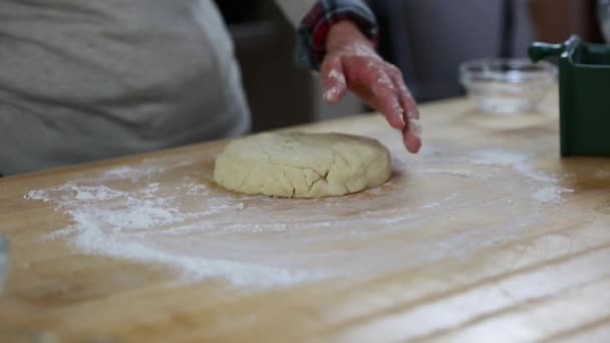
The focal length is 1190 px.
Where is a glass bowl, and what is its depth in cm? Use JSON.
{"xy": [507, 83], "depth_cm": 160.4}
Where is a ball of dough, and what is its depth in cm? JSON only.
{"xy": [302, 164], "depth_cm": 126.2}
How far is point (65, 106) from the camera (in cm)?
141.6
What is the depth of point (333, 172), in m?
1.259
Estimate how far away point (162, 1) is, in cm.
143.7
